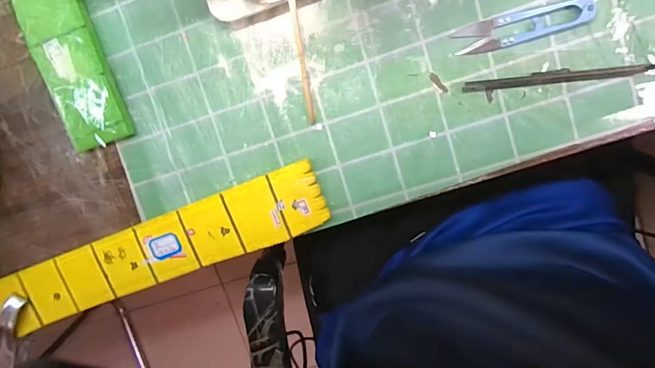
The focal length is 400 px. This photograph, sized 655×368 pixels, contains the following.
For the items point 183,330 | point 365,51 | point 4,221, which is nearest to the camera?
point 365,51

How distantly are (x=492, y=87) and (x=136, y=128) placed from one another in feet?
1.020

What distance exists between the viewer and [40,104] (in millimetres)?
375

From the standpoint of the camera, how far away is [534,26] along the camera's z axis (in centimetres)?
31.8

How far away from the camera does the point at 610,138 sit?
13.05 inches

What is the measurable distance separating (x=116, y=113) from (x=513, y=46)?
345mm

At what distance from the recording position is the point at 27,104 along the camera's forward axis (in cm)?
37.3

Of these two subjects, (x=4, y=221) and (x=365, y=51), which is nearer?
(x=365, y=51)

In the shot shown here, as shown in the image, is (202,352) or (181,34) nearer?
(181,34)

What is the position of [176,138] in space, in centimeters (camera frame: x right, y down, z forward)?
(-13.7, -4.1, 36.1)

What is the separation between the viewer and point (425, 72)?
33.3cm

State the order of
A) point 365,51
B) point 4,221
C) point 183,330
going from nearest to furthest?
point 365,51, point 4,221, point 183,330

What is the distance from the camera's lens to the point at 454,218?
428 millimetres

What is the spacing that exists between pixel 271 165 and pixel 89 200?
0.610ft

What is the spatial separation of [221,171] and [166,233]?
0.257 ft

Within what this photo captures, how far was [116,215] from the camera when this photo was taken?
1.273 ft

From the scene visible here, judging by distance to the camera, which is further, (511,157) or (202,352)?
(202,352)

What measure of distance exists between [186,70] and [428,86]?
0.212m

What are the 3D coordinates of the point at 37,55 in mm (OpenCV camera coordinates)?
(-260, -115, 351)

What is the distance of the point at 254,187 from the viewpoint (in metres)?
0.352

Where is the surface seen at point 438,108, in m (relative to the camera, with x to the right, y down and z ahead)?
(0.092, -0.064, 0.337)

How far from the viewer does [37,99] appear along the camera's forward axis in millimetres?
370

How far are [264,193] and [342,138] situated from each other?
83mm
